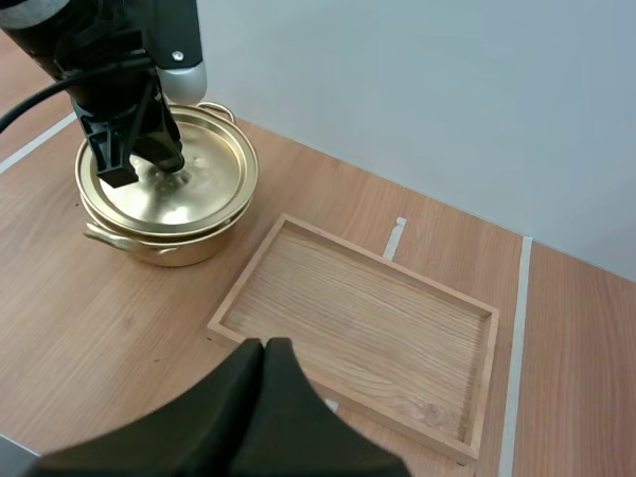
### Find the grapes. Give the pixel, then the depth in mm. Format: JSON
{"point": null, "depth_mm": null}

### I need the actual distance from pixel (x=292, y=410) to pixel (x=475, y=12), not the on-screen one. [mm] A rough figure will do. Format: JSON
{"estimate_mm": 418}

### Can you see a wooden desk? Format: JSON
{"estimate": true}

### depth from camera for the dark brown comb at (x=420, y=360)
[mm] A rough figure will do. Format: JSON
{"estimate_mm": null}

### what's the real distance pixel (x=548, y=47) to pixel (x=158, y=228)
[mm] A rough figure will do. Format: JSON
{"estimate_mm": 392}

